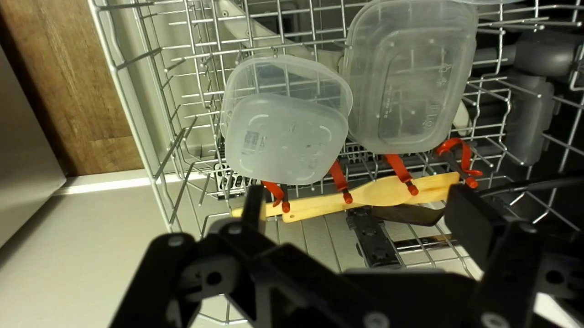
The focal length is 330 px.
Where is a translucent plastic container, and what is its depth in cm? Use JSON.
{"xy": [284, 126], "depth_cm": 39.2}
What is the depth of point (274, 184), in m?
0.44
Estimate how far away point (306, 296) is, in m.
0.08
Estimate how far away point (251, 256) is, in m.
0.10
